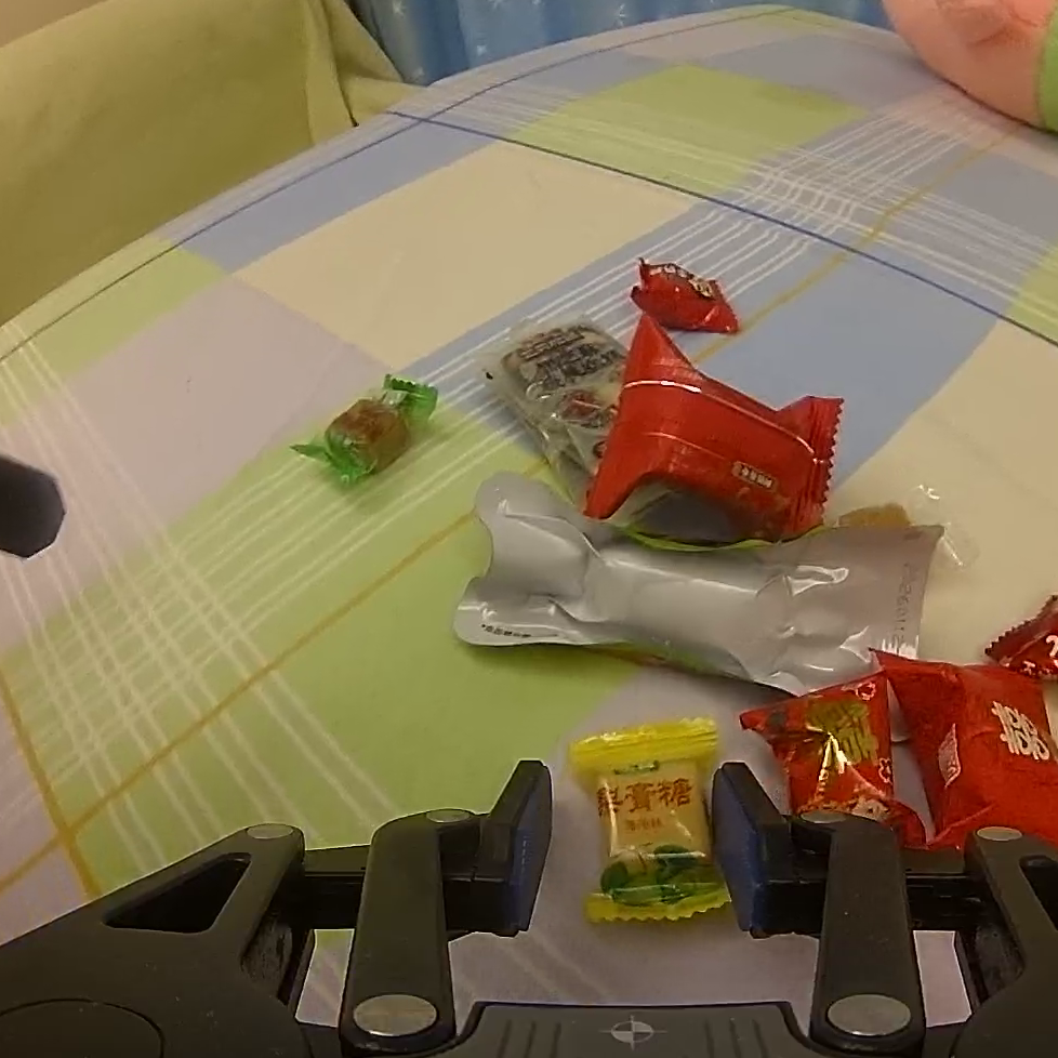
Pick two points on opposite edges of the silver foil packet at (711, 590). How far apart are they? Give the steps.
Physical size ~ 9.6 cm
Endpoints: (490, 563), (919, 616)
Size in the image = sqrt((919 - 490)**2 + (616 - 563)**2) = 432 px
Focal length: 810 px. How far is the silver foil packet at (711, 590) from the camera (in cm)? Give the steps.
Depth = focal length * physical size / size in the image = 810 * 9.6 / 432 = 18.0 cm
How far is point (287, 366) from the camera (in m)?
0.27
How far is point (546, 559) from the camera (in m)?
0.18
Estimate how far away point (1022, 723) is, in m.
0.14
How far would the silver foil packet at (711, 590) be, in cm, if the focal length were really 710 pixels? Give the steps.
Depth = focal length * physical size / size in the image = 710 * 9.6 / 432 = 15.8 cm
